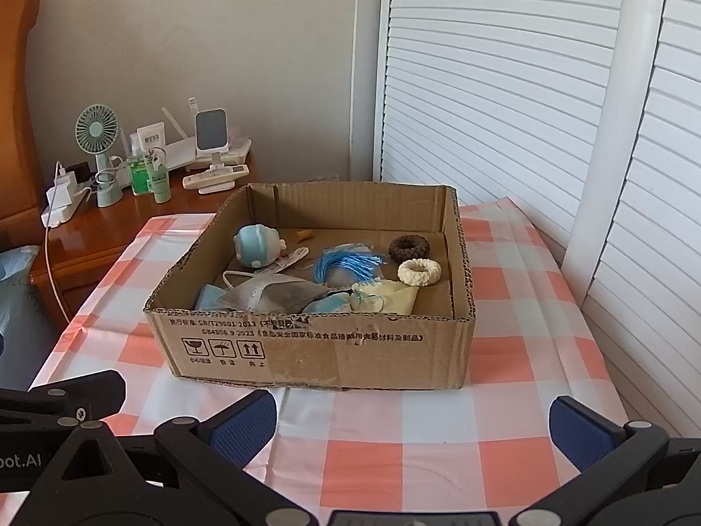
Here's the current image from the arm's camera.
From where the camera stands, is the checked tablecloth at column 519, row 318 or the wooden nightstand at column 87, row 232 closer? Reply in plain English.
The checked tablecloth, by the look of it.

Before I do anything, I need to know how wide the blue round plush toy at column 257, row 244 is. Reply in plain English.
That'd be about 0.050 m.

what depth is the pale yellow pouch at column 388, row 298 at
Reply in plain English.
It's roughly 0.382 m from the lens.

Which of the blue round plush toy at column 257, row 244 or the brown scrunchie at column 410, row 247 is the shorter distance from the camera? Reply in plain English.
The blue round plush toy is the nearer one.

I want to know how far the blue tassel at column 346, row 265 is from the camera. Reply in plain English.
Depth: 0.409 m.

